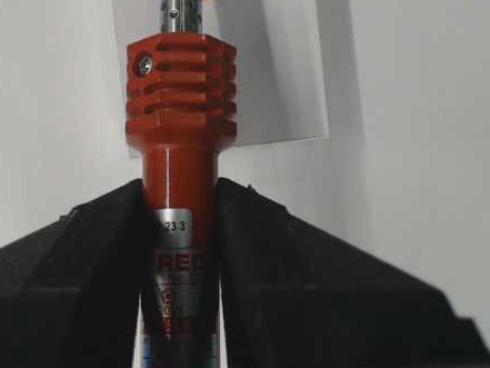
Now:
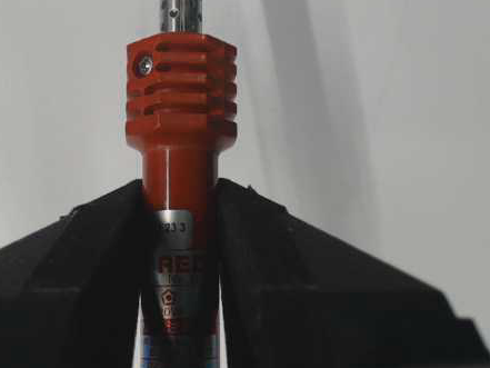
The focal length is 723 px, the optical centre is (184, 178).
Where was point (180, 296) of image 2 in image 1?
moved
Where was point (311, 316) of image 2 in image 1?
on the gripper
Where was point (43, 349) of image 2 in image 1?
on the gripper
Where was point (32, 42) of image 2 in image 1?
hidden
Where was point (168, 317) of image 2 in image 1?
moved
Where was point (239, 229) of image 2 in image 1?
on the gripper
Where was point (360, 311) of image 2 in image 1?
on the gripper
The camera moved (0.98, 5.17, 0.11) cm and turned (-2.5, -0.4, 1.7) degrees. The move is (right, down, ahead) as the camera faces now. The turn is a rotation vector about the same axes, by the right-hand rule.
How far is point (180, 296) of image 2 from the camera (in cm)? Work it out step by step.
Match in image 1: it moved, so can't triangulate
Depth by eye ≈ 14.3 cm
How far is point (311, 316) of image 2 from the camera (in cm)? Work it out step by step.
Match in image 1: it moves with the camera, so can't triangulate
Depth by eye ≈ 7.8 cm
